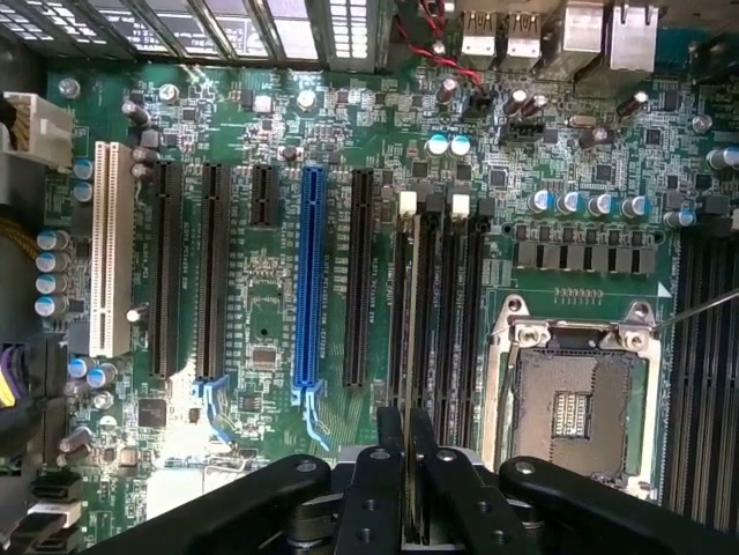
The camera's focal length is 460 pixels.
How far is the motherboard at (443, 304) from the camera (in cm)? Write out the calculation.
True size ≈ 26.7 cm
Edges: (44, 302), (673, 306)
Size in pixels = √((673 − 44)² + (306 − 302)²) = 629 px
Distance = focal length × true size ÷ size in pixels = 460 × 26.7 ÷ 629 = 19.5 cm
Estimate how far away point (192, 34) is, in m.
0.171
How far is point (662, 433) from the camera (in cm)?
19.9
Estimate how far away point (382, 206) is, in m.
0.194
